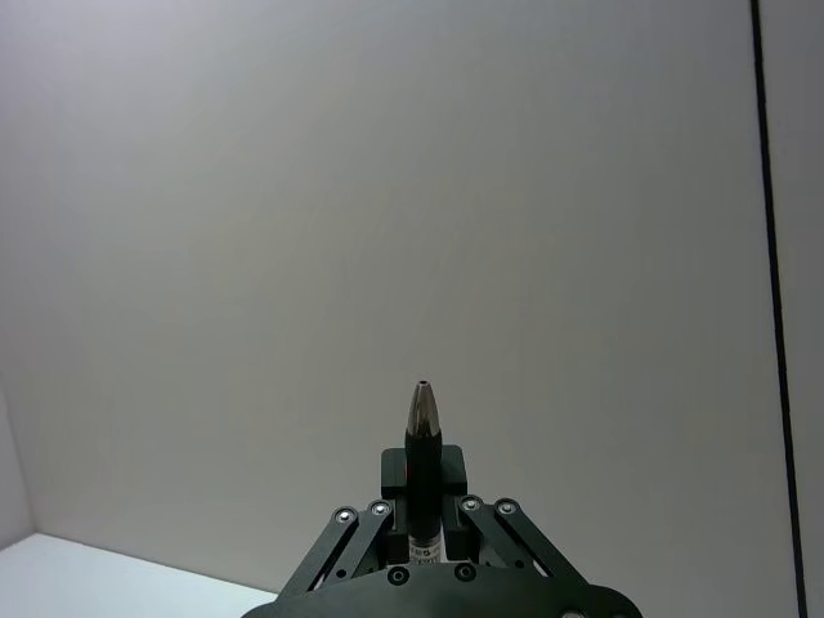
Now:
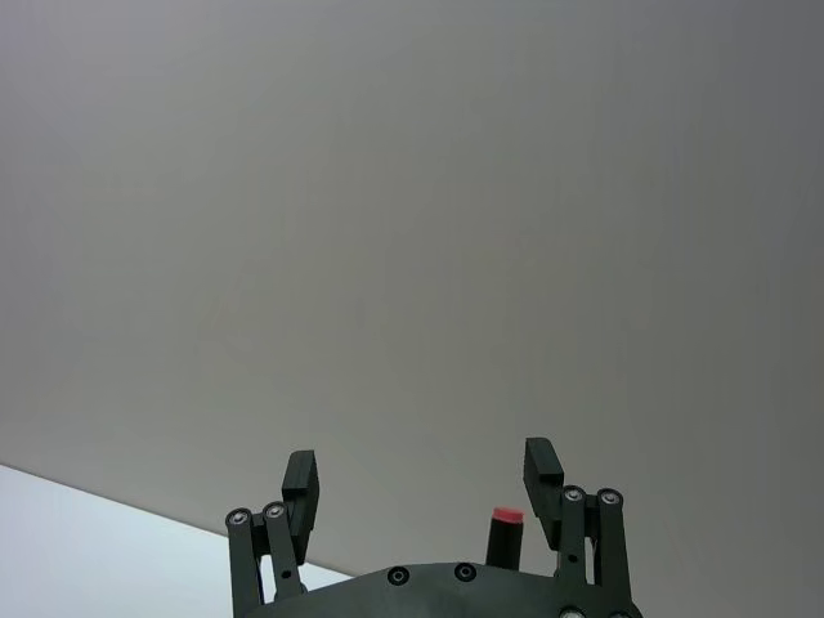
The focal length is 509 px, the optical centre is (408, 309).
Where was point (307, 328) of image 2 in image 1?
[331, 412]
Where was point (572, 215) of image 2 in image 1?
[527, 316]
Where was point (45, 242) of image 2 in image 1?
[113, 349]
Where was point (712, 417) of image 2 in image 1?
[655, 470]
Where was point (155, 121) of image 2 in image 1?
[200, 252]
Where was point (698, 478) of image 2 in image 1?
[653, 520]
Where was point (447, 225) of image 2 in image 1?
[434, 327]
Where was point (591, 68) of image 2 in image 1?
[527, 208]
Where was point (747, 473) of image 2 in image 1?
[689, 514]
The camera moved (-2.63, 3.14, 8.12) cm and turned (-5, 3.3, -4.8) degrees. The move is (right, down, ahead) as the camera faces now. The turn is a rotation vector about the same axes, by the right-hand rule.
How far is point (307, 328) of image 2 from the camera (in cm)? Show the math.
Match in image 1: (331, 412)
Lens distortion: small
Corrected for the turn = (331, 412) rotated by (5, -3.3, 4.8) degrees = (295, 359)
Shift in y = 359 - 328 = 31 px
Pixels from centre = 359 - 309 = 50 px
Depth = (focal length * move down - pixels from centre * move ahead) / shift = (509 * 3.14 - 50 * 8.12) / 31 = (1598.26 - 406) / 31 = 1192.26 / 31 = 38.5 cm
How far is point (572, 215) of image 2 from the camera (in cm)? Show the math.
Match in image 1: (527, 316)
Lens distortion: small
Corrected for the turn = (527, 316) rotated by (5, -3.3, 4.8) degrees = (498, 280)
Shift in x = 498 - 572 = -74 px
Pixels from centre = 498 - 408 = 90 px
Depth = (focal length * move right - pixels from centre * move ahead) / shift = (509 * (-2.63) - 90 * 8.12) / (-74) = (-1338.67 - 730.8) / (-74) = -2069.47 / (-74) = 28.0 cm
